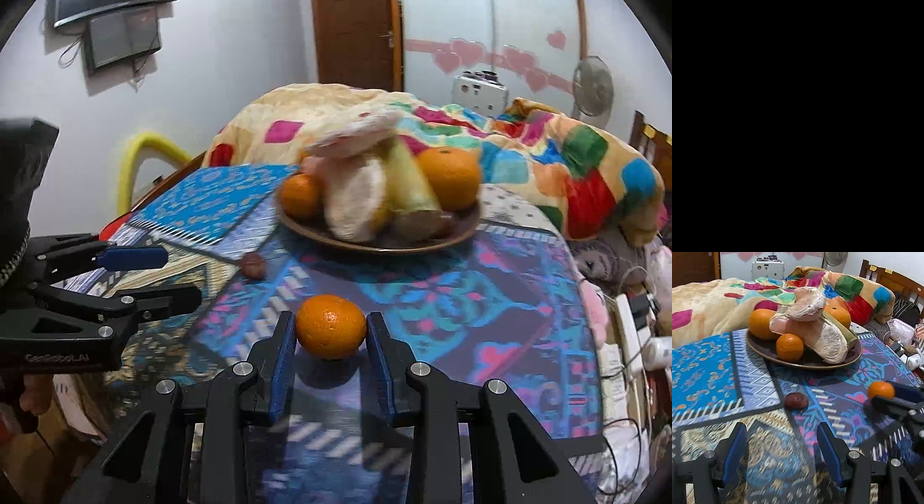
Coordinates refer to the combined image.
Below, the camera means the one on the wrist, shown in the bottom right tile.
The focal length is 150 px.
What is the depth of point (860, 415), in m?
0.153
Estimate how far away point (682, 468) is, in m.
0.061
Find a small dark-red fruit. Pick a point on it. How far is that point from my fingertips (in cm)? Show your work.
Where the fingertips would meet: pixel (781, 426), depth: about 13.1 cm
Small dark-red fruit: pixel (795, 400), depth: about 15.3 cm
Forward = object depth - fingertip depth = 15.3 - 13.1 = 2.2 cm
Right of the fingertips: about 1.5 cm
Down from the fingertips: about -2.1 cm
Distance = sqrt(forward^2 + right^2 + down^2) = sqrt(2.2^2 + 1.5^2 + (-2.1)^2) = 3.4 cm
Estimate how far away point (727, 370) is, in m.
0.198
